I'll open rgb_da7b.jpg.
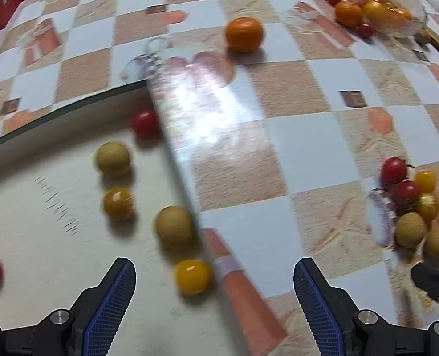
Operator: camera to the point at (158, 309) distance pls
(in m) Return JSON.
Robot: {"answer_m": 0.157}
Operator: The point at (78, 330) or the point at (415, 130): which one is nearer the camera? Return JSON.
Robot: {"answer": "point at (78, 330)"}
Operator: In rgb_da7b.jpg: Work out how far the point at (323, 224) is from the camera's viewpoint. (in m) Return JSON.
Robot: {"answer_m": 0.184}
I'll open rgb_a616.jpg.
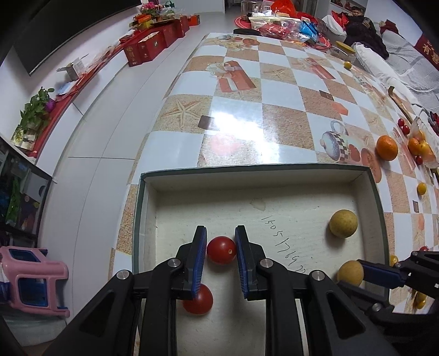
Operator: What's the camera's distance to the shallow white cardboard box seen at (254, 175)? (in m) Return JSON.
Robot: {"answer_m": 0.127}
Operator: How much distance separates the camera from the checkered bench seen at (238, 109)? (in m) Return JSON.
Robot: {"answer_m": 0.191}
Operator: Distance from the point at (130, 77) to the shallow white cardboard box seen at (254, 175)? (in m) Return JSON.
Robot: {"answer_m": 1.770}
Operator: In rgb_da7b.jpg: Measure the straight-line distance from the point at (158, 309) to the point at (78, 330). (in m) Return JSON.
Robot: {"answer_m": 0.100}
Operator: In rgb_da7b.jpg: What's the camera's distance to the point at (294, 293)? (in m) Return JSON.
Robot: {"answer_m": 0.166}
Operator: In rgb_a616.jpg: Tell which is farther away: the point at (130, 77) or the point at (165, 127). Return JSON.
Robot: {"answer": "point at (130, 77)"}
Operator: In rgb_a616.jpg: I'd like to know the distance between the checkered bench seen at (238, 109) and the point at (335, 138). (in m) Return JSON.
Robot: {"answer_m": 0.131}
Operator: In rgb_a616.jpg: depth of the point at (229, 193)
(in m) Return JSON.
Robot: {"answer_m": 0.144}
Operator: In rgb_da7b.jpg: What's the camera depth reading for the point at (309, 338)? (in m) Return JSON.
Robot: {"answer_m": 0.154}
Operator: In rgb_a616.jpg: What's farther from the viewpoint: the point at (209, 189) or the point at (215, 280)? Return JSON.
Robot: {"answer": "point at (209, 189)"}
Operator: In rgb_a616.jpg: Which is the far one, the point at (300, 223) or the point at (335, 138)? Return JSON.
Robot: {"answer": "point at (335, 138)"}
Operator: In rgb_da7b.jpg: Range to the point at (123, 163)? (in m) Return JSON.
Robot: {"answer_m": 0.179}
